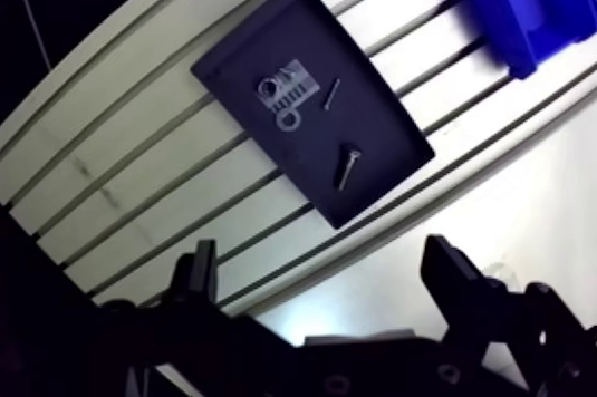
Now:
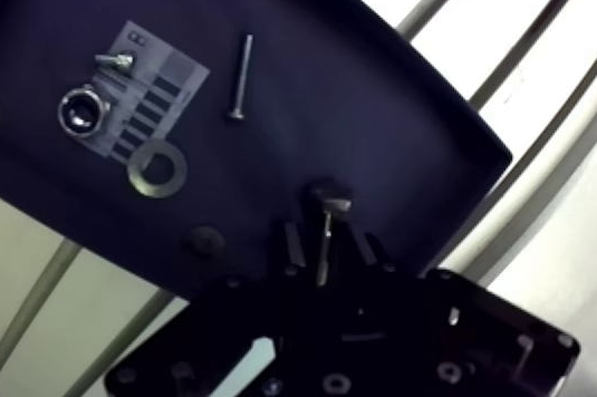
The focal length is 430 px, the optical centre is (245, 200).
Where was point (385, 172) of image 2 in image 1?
[378, 148]
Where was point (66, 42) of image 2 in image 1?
[267, 58]
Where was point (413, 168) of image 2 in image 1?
[391, 151]
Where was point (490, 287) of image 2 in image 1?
[421, 225]
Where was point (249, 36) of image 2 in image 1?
[338, 79]
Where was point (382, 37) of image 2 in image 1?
[389, 96]
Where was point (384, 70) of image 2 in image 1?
[387, 106]
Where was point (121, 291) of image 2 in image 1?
[247, 171]
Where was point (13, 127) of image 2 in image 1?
[232, 83]
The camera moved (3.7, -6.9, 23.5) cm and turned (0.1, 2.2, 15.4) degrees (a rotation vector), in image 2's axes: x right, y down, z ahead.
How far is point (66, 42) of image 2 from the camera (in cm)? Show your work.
Match in image 1: (267, 58)
Lens distortion: too large to triangulate
Depth by eye: about 14.2 cm
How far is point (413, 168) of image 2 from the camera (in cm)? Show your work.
Match in image 1: (391, 151)
Lens distortion: too large to triangulate
Depth by eye: about 17.9 cm
